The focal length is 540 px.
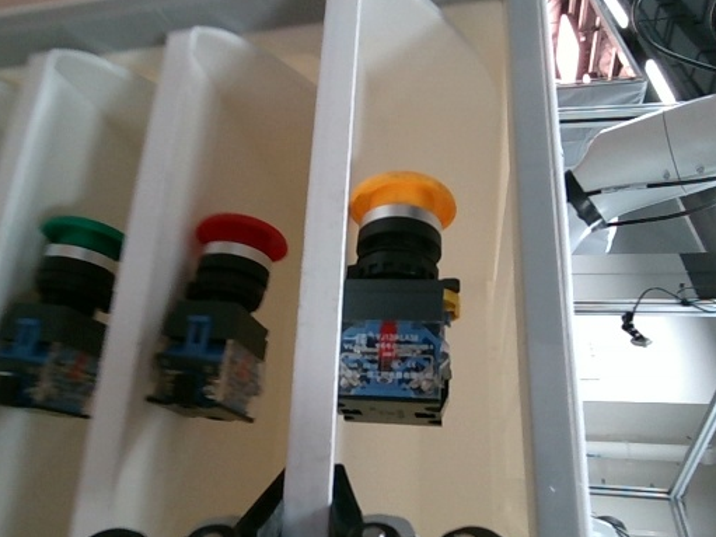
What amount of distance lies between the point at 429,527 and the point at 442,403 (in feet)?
0.542

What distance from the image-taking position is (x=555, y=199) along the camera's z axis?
15.4 cm

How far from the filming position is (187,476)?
197 mm

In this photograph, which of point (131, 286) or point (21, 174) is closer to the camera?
point (131, 286)

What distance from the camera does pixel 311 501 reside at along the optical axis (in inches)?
5.16

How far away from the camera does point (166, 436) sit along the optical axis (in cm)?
18.8

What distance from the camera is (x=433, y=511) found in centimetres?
29.1

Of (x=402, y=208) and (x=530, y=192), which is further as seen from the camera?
(x=402, y=208)

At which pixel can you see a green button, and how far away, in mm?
(56, 318), 198 mm

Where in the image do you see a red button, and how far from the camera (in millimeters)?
[219, 318], 192 millimeters

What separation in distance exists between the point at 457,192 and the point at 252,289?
113mm

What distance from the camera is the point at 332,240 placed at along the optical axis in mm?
158

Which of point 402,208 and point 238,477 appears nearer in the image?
point 402,208

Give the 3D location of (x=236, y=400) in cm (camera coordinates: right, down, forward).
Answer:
(-4.3, 4.7, 19.0)

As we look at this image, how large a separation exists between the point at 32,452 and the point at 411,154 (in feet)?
0.647

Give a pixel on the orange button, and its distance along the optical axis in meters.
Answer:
[398,306], 0.165 meters

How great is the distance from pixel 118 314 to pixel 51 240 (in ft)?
0.231

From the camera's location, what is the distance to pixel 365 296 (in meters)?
0.167

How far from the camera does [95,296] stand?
21.3cm

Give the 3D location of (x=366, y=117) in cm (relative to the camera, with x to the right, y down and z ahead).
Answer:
(0.3, -6.0, 21.9)
